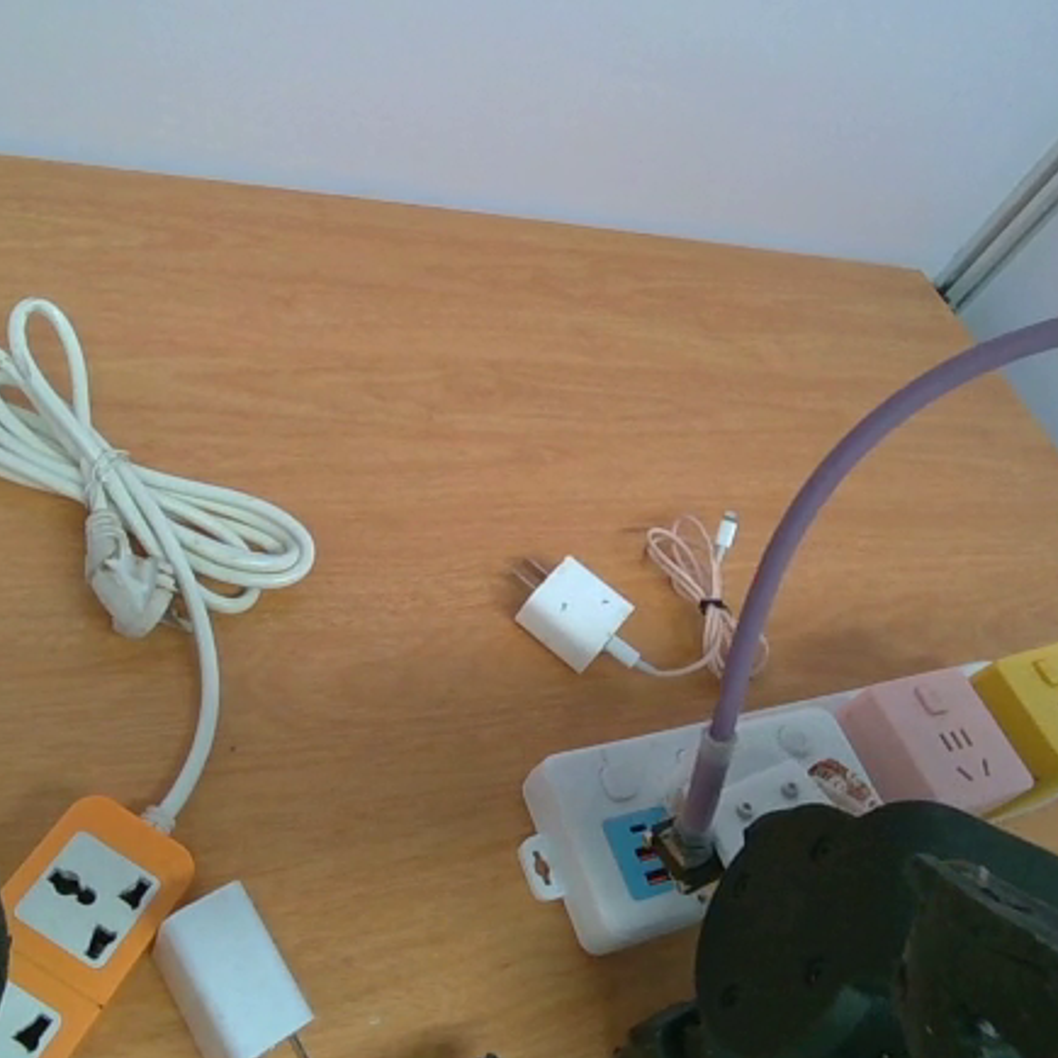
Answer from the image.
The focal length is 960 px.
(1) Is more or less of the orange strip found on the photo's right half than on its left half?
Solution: Less
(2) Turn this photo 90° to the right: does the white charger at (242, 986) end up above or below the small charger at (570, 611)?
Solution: Above
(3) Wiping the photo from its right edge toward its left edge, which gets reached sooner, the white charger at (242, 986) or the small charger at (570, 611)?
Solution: The small charger
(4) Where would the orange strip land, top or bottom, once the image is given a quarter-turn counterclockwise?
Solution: Bottom
